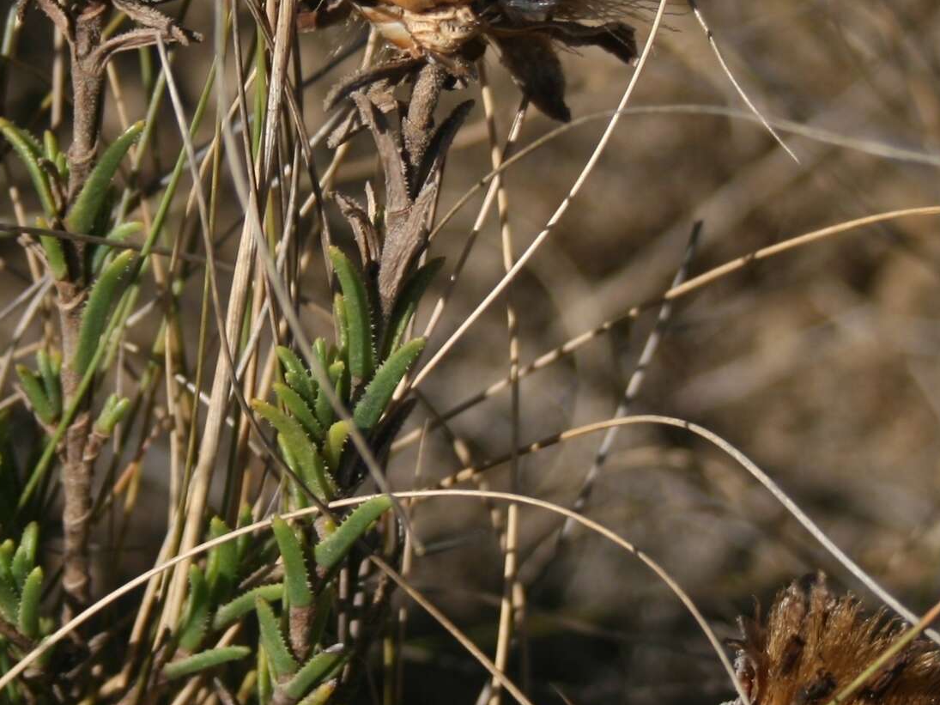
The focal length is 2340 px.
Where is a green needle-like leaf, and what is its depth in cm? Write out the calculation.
Location: (354, 317)
Endpoints: (341, 251), (364, 380)
Size in pixels = √((364 - 341)² + (380 - 251)²) = 131 px
Actual size ≈ 1.1 cm
Depth = focal length · actual size / size in pixels = 2340 · 1.1 / 131 = 19.6 cm
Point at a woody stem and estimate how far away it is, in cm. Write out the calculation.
Location: (75, 306)
Endpoints: (75, 607), (86, 11)
Size in pixels = √((86 - 75)² + (607 - 11)²) = 596 px
Actual size ≈ 5.2 cm
Depth = focal length · actual size / size in pixels = 2340 · 5.2 / 596 = 20.4 cm
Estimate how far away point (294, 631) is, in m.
0.193
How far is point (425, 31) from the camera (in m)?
0.181
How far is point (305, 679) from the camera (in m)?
0.192
